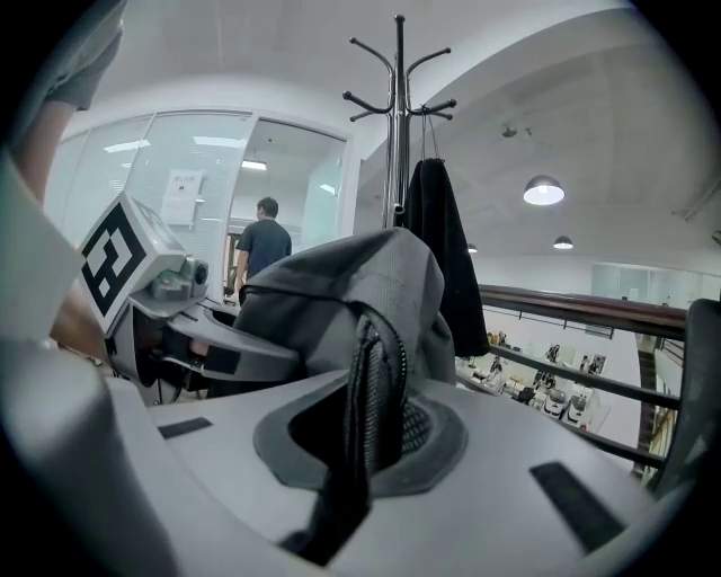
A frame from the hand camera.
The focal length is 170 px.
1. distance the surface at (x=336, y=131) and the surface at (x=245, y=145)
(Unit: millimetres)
about 883 millimetres
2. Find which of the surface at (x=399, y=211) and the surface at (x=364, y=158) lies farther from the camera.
the surface at (x=364, y=158)
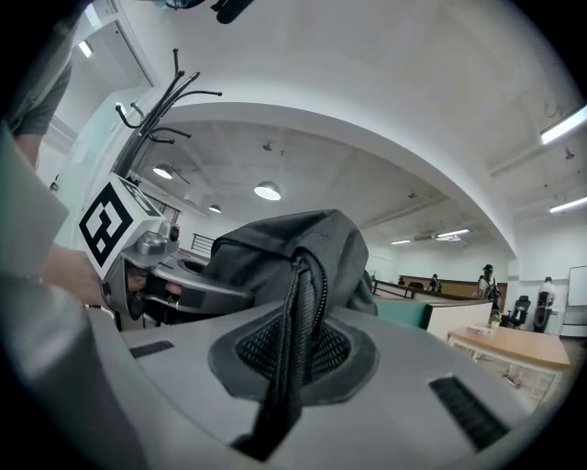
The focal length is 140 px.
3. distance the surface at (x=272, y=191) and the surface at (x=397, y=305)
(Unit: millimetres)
about 2350 millimetres
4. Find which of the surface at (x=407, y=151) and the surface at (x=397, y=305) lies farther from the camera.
the surface at (x=407, y=151)
